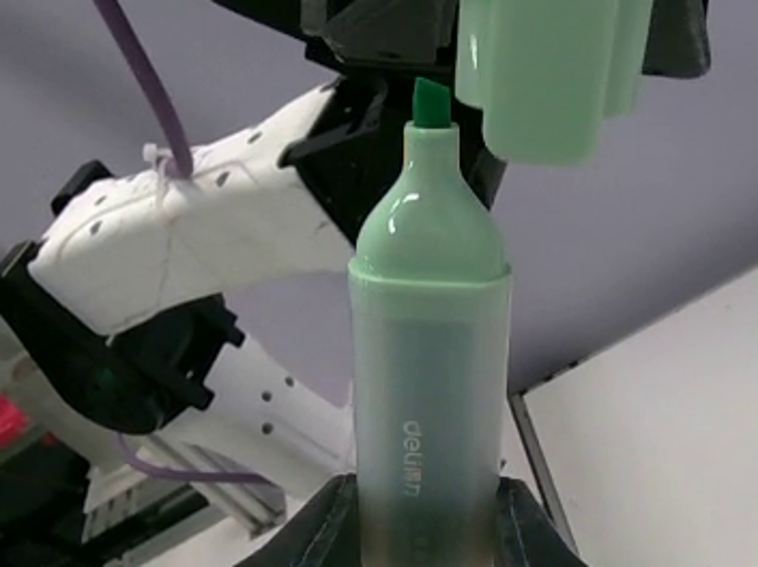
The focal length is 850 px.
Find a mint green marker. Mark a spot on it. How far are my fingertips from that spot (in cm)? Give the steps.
Where the fingertips would meet: pixel (427, 497), depth ≈ 14.9 cm
Mint green marker: pixel (430, 265), depth ≈ 11.5 cm
Forward = object depth − fingertip depth = 11.5 − 14.9 = -3.4 cm
Right of the fingertips ≈ 0.2 cm
Down from the fingertips ≈ -3.6 cm
Distance = √(forward² + right² + down²) = √((-3.4)² + 0.2² + (-3.6)²) = 5.0 cm
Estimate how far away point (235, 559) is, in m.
0.896
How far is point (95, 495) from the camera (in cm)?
113.9
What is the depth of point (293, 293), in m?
0.790
